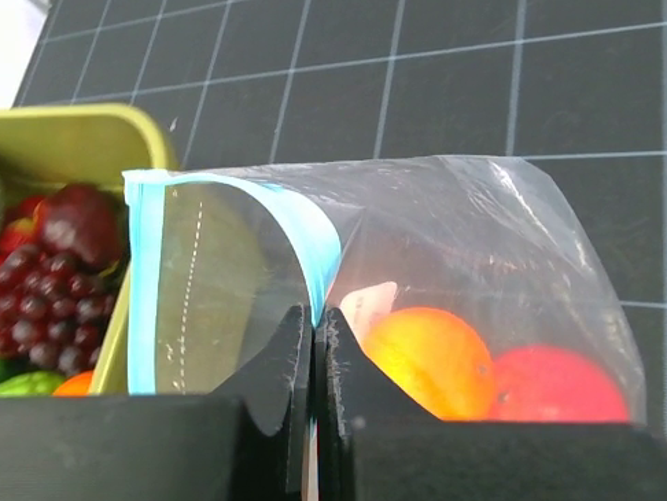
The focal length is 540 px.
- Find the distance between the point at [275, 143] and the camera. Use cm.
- 50.8 centimetres
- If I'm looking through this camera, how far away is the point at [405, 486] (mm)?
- 31 millimetres
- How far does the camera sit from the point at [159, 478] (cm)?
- 3.1 centimetres
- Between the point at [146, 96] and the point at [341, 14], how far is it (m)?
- 0.239 metres
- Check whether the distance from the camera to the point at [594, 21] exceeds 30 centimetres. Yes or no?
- Yes
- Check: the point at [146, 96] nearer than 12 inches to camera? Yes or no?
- No
